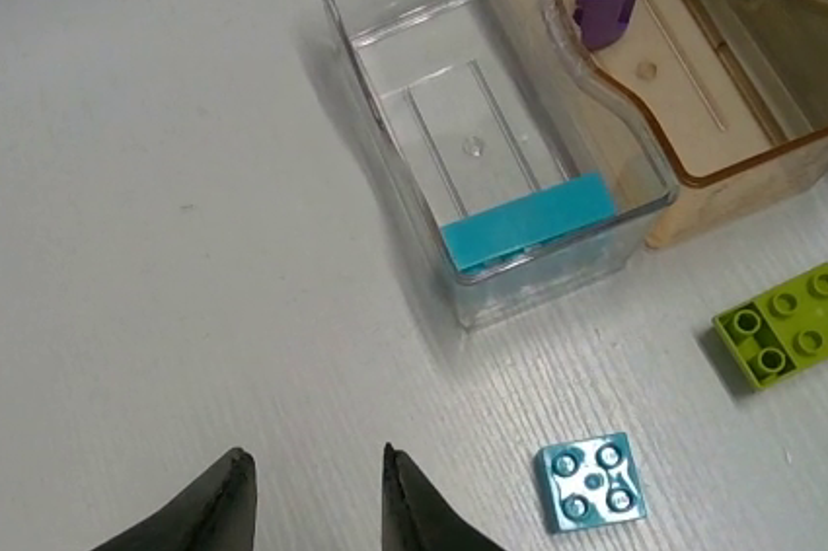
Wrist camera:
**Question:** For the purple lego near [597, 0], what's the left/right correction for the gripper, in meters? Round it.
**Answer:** right 0.10

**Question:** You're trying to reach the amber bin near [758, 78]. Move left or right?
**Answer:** right

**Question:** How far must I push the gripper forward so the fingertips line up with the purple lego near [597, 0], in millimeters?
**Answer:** 229

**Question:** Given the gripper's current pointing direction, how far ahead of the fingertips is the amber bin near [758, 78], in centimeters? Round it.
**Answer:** 22

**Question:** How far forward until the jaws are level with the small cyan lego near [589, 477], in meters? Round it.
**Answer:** 0.07

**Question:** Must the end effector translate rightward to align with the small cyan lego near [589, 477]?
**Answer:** Yes

